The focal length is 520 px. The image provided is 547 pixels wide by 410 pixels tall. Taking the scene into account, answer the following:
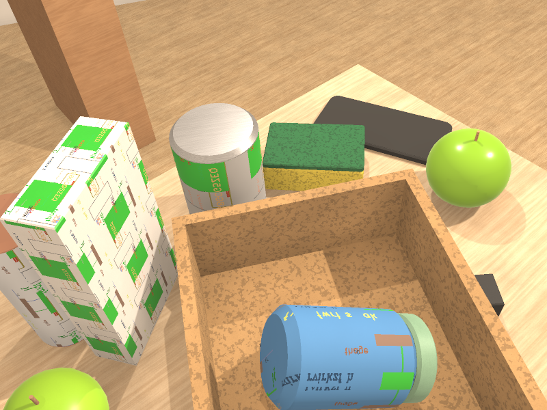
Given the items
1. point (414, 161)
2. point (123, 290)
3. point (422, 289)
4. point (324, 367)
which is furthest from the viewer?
point (414, 161)

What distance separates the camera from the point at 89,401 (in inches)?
13.47

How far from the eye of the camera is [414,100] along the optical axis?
0.609 metres

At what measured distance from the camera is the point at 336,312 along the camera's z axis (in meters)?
0.327

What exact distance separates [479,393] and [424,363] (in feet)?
0.241

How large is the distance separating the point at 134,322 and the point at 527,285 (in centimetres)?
32.0

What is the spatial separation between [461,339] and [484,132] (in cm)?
19.3

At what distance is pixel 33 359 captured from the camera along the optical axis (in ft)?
1.380

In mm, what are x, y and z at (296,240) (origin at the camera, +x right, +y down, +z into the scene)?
(20, 30, 451)

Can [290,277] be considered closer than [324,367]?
No

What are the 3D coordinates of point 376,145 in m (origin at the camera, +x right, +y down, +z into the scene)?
(0.108, -0.063, 0.550)

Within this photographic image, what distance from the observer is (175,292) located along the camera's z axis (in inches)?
17.86

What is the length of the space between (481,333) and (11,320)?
375 mm

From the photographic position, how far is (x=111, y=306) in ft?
1.168

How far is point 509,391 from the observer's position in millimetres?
321

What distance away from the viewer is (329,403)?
1.019 feet

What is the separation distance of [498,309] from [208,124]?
270mm

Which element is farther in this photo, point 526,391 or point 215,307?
point 215,307

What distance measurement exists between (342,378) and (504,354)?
0.103 meters

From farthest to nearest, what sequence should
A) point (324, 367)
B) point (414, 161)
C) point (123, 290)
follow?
point (414, 161)
point (123, 290)
point (324, 367)

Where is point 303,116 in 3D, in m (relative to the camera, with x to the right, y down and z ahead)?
(0.035, -0.102, 0.602)

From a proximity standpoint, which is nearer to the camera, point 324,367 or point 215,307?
point 324,367

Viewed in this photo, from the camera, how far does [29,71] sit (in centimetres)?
227.9
